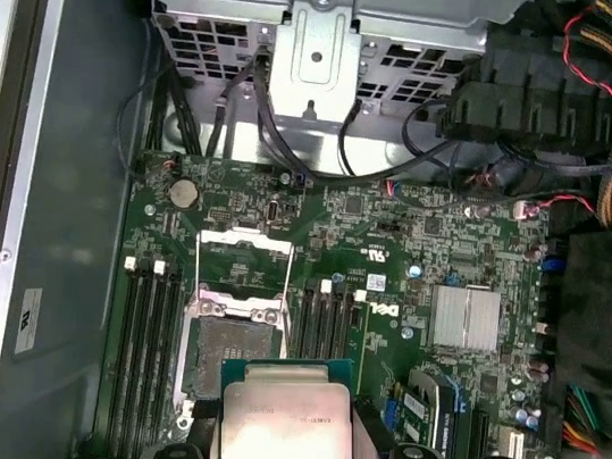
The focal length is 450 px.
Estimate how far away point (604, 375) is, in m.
0.252
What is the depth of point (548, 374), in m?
0.306
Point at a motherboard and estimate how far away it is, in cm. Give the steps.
Location: (248, 260)
Edges: (112, 304), (535, 348)
Size in pixels = √((535 - 112)² + (348 - 304)²) = 425 px
True size ≈ 30.3 cm
Distance = focal length · true size / size in pixels = 450 · 30.3 / 425 = 32.1 cm
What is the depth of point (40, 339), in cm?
22.7
